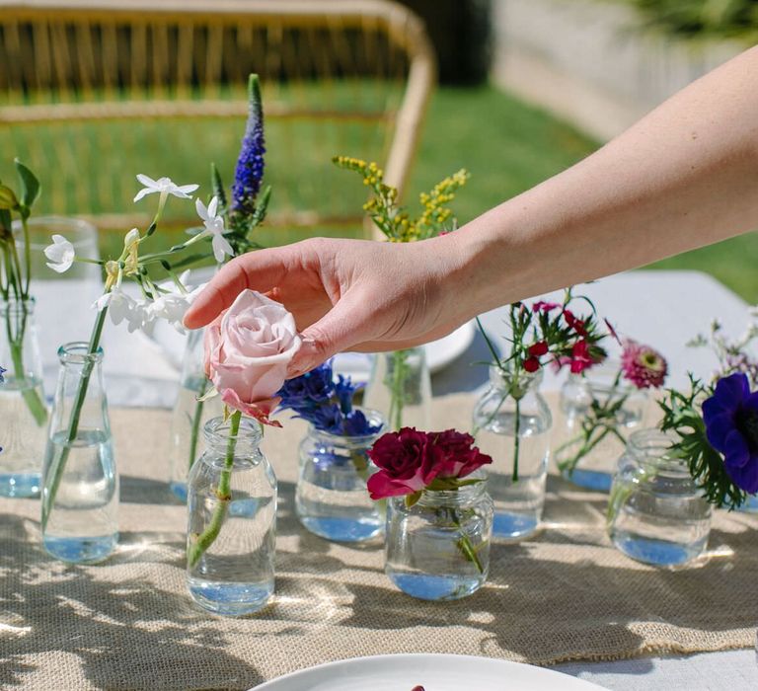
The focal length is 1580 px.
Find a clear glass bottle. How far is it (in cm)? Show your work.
Pixel: (80, 463)
Edges: (80, 343), (80, 562)
Span in pixels = 562 - 343 = 219 px
Actual span: about 14.1 cm
Depth = focal length * actual span / span in pixels = 1580 * 14.1 / 219 = 101.7 cm
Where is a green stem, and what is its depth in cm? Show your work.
Pixel: (72, 422)
Edges: (42, 528), (106, 305)
Span in pixels = sqrt((106 - 42)^2 + (528 - 305)^2) = 232 px
Actual span: about 14.8 cm
Depth = focal length * actual span / span in pixels = 1580 * 14.8 / 232 = 100.8 cm
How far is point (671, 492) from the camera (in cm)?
105.0
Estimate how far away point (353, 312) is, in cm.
96.0
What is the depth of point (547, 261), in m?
1.031
